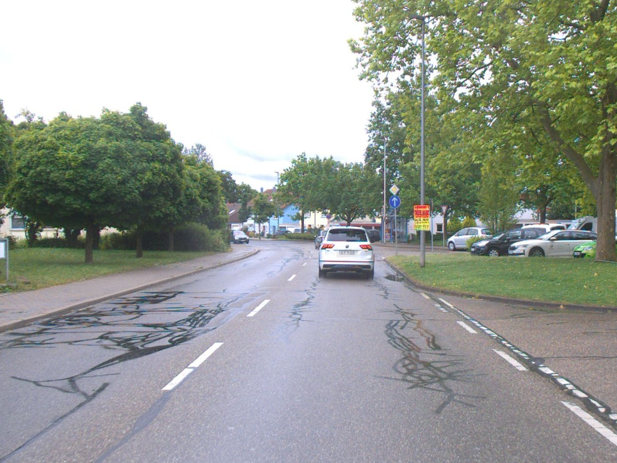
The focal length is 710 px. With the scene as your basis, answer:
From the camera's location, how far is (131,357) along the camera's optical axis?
9242 mm

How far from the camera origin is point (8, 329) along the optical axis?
11888mm

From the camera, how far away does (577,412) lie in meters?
6.15

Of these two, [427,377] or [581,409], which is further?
[427,377]

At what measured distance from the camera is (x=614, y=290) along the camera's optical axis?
15429 mm

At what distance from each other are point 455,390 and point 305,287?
40.6 feet

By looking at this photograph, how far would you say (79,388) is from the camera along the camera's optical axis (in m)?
7.41

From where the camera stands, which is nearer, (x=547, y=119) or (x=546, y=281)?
(x=546, y=281)

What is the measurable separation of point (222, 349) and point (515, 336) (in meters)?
4.49

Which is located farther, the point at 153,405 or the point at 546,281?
the point at 546,281

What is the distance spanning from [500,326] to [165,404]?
6.95 m

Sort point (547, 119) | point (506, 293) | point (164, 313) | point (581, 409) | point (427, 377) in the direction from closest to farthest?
1. point (581, 409)
2. point (427, 377)
3. point (164, 313)
4. point (506, 293)
5. point (547, 119)

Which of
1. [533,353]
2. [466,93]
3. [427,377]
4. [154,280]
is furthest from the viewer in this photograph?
[466,93]

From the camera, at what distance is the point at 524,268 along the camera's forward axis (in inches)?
806

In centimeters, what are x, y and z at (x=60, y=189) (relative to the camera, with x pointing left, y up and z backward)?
(857, 140, -2532)

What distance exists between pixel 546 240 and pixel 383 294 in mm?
16236

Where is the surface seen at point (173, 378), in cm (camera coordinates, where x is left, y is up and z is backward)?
(143, -149, -770)

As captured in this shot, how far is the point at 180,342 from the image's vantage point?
10.4m

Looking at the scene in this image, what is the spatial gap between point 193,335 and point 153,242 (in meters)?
32.9

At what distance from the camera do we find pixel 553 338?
34.3 ft

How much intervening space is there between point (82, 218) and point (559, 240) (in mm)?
20142

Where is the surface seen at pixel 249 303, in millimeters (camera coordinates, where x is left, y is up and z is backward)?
(1245, -1467, -15380)

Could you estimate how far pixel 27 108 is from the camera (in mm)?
39132
